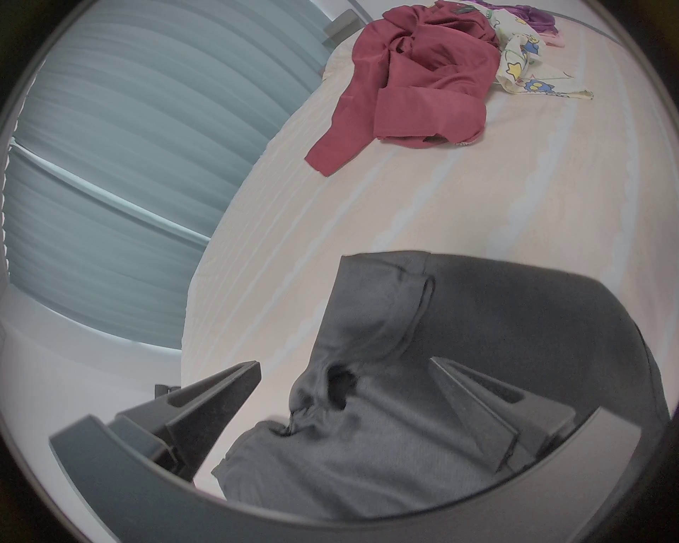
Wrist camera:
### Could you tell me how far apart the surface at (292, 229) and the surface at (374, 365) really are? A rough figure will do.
223 mm

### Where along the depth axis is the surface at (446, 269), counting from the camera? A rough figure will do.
107 mm

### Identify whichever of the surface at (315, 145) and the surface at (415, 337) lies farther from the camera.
The surface at (315, 145)

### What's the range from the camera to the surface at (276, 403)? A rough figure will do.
177 mm

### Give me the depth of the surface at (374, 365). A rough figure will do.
117 mm

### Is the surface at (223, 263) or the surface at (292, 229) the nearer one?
The surface at (292, 229)

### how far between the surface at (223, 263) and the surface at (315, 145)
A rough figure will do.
461 mm

